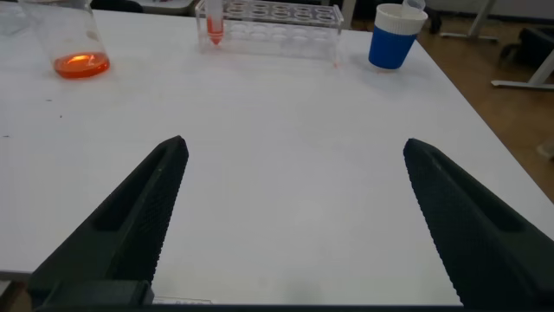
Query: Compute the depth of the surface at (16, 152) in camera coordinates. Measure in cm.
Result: about 29.8 cm
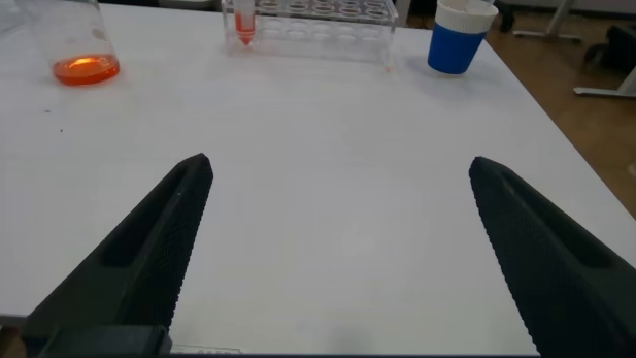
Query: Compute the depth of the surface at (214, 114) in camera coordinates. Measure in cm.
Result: about 38.6 cm
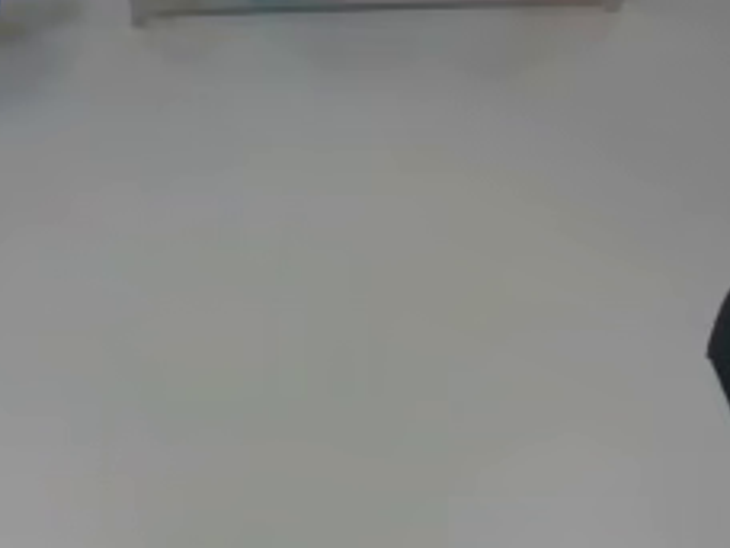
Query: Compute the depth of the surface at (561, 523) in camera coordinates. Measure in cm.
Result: about 28.1 cm
